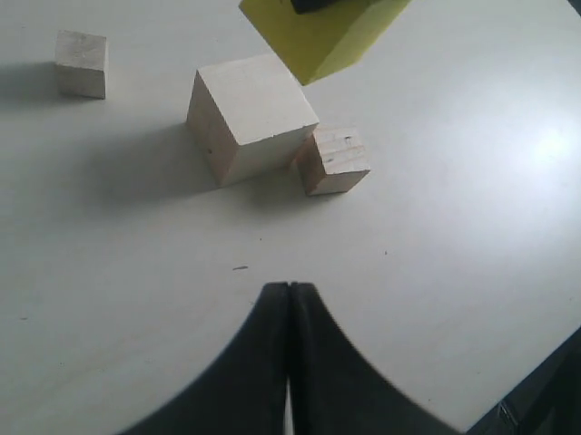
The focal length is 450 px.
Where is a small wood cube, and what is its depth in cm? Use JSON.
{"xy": [331, 160], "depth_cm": 41.0}
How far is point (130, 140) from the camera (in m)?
0.407
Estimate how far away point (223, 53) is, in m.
0.484
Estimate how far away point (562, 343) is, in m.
0.467
